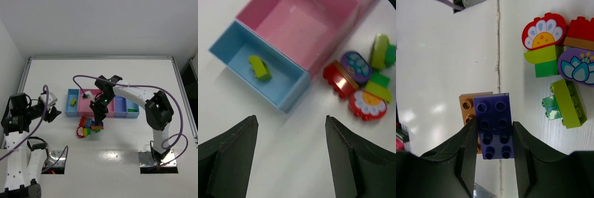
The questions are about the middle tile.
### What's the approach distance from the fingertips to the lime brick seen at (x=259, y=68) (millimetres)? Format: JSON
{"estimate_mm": 191}

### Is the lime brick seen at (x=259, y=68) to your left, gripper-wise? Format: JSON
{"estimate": true}

